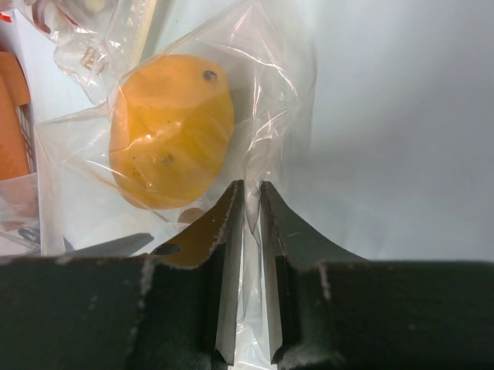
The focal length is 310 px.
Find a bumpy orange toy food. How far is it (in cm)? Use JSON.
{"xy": [172, 123], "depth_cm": 14.6}
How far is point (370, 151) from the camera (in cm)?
14.6
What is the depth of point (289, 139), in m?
0.167
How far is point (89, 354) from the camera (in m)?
0.030
